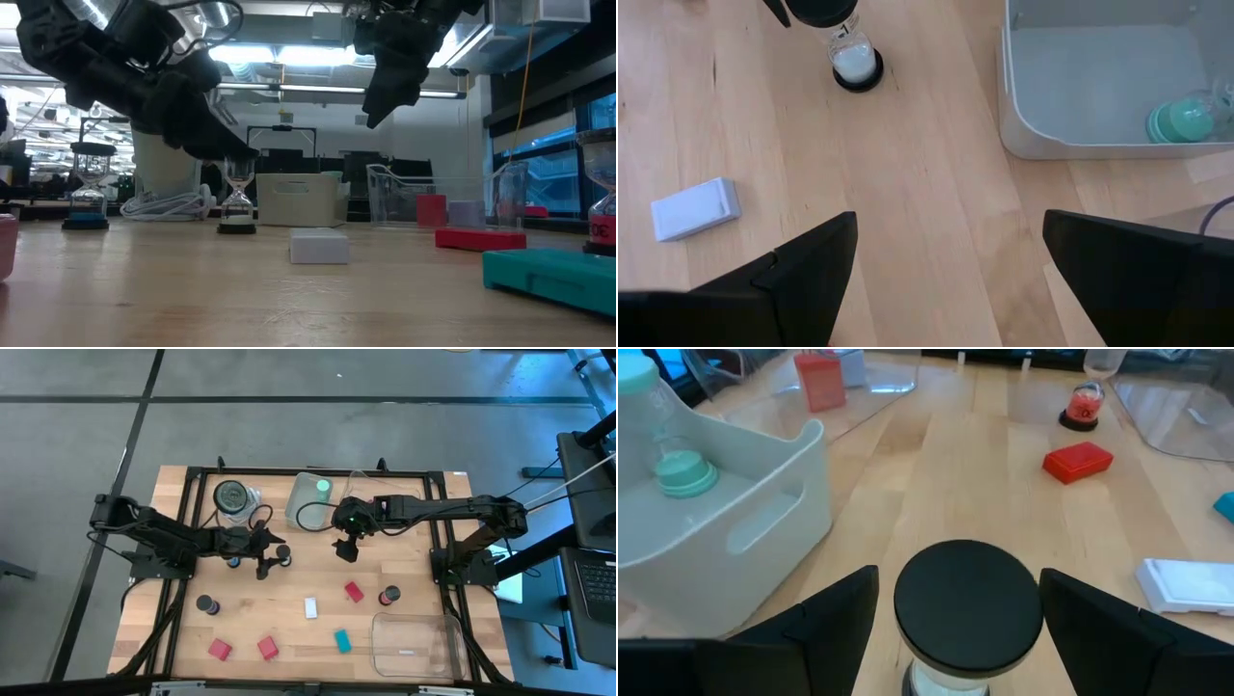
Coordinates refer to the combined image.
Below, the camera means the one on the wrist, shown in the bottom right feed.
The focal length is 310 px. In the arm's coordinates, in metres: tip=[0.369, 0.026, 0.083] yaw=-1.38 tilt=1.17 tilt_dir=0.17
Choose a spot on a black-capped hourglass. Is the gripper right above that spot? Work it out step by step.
Black-capped hourglass: at (966, 604)
Where the gripper would land: (957, 579)
Gap right in the picture ≈ 0.000 m
Gap up in the picture ≈ -0.014 m
Picture right, in the arm's axes = (cos(yaw), sin(yaw)) = (cos(-1.38), sin(-1.38)) = (0.190, -0.982)
Picture up, in the arm's axes = (-sin(yaw), cos(yaw)) = (0.982, 0.190)
Move = gap right · picture right + gap up · picture up = 0.000 · (0.190, -0.982) + (-0.014) · (0.982, 0.190) = (-0.014, -0.003) m
New position = tip + move = (0.369, 0.026) + (-0.014, -0.003) = (0.355, 0.023) m
Distance to move = √((-0.014)² + (-0.003)²) = 0.014 m
Lined up (within 0.02 m)? 0.014 < 0.02, so yes
